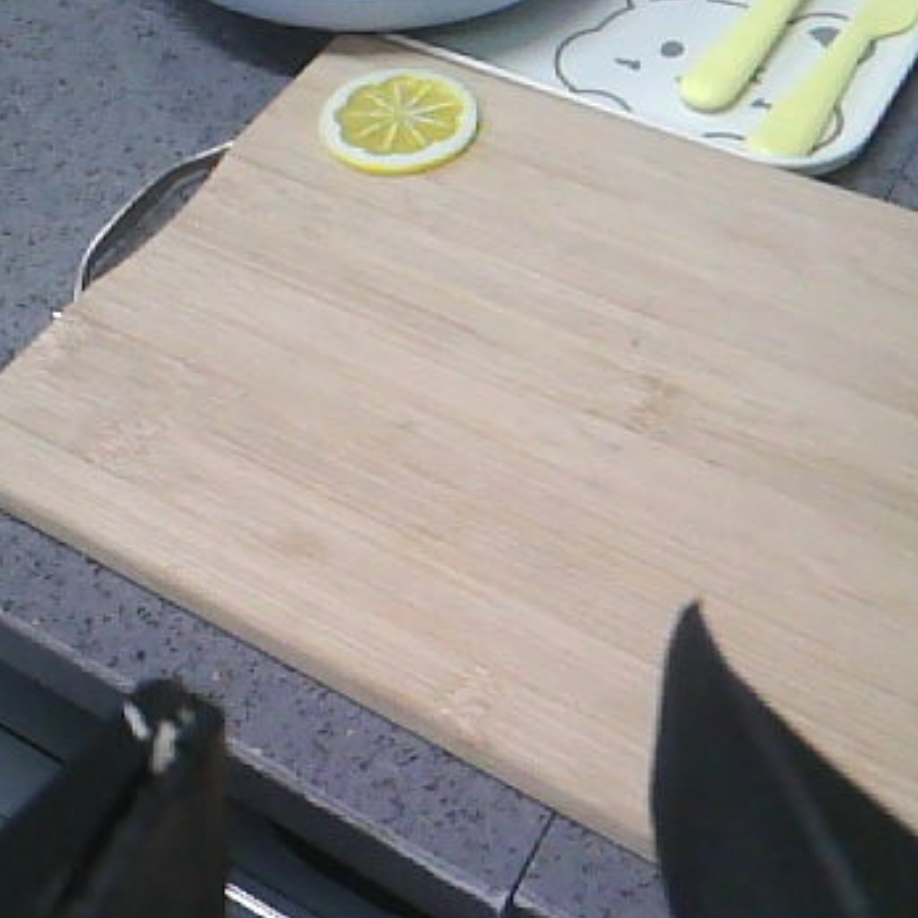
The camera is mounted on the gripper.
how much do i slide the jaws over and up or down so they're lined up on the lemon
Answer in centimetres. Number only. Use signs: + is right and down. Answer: (-0.8, -0.3)
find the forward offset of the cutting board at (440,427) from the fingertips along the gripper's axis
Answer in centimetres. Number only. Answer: 26.6
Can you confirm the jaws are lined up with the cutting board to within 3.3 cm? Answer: Nope
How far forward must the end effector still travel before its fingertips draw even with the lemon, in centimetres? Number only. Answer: 38.3
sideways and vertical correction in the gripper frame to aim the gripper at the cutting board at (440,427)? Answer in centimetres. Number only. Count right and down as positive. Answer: (0.6, 7.1)
